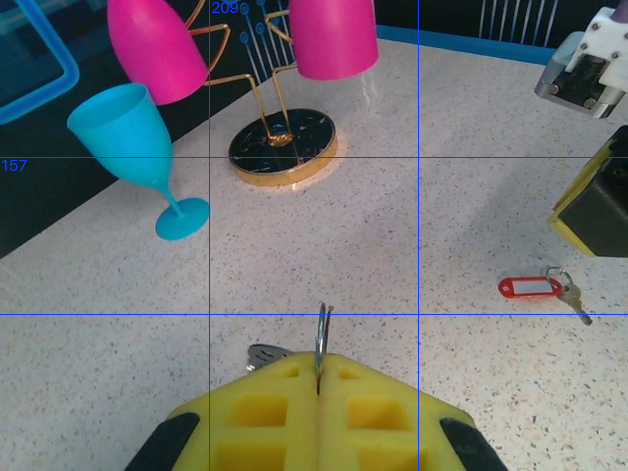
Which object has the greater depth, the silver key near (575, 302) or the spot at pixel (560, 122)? the spot at pixel (560, 122)
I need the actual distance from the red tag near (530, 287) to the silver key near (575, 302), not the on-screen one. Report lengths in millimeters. 35 millimeters
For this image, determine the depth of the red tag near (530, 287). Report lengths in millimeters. 336 millimeters
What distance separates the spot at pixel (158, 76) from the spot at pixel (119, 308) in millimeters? 252 millimeters
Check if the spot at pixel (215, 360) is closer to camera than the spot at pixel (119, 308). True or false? true
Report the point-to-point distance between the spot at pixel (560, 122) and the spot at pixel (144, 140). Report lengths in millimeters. 489 millimeters
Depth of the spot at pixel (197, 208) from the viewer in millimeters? 501 millimeters
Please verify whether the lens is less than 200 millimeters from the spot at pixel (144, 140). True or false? false
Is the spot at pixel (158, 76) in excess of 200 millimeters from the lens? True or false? true
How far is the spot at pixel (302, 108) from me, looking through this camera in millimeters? 576 millimeters
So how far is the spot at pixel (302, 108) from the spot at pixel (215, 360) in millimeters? 387 millimeters
